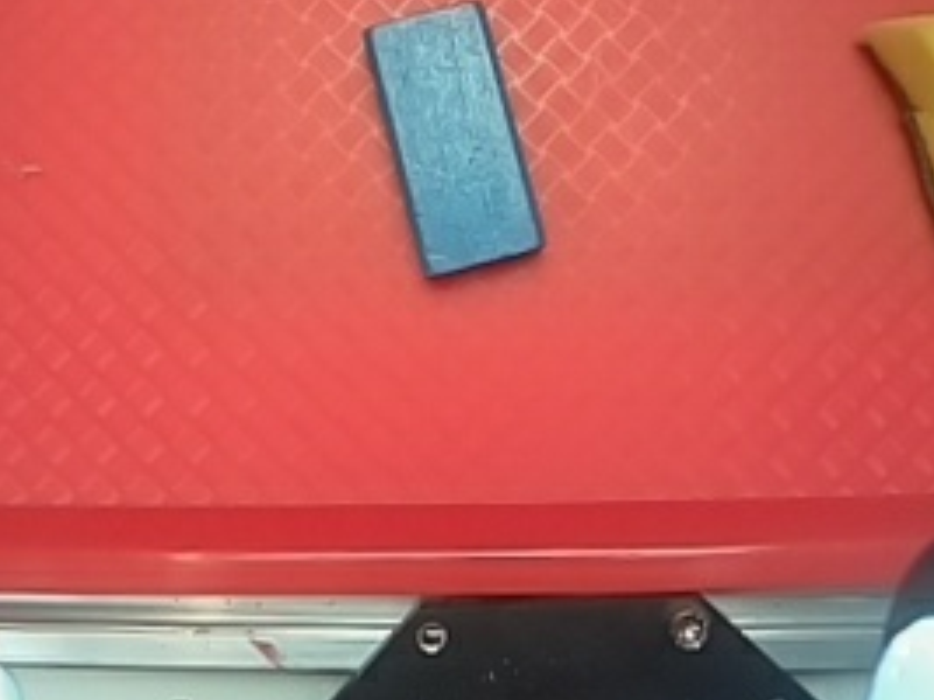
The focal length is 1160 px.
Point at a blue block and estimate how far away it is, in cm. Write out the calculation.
Pixel: (453, 141)
Edges: (424, 16), (487, 268)
Size in the image = √((487 − 424)² + (268 − 16)²) = 260 px
Real size ≈ 6.3 cm
Depth = focal length × real size ÷ size in the image = 1160 × 6.3 ÷ 260 = 28.1 cm
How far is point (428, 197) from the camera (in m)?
0.28
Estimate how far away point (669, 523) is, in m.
0.28
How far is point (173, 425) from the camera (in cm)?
28.9
